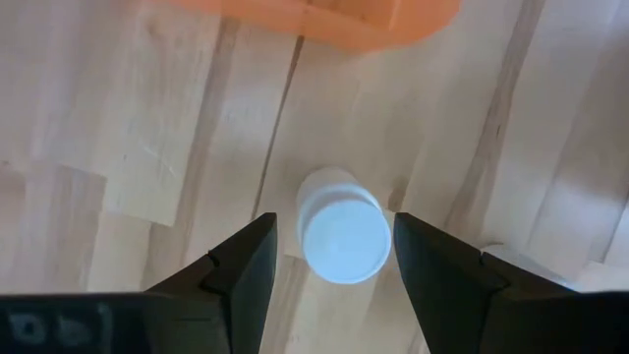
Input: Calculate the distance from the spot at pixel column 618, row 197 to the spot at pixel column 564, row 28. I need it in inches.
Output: 4.5
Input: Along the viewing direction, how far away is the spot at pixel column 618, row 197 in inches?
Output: 8.0
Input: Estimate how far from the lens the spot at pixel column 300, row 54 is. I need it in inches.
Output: 7.1
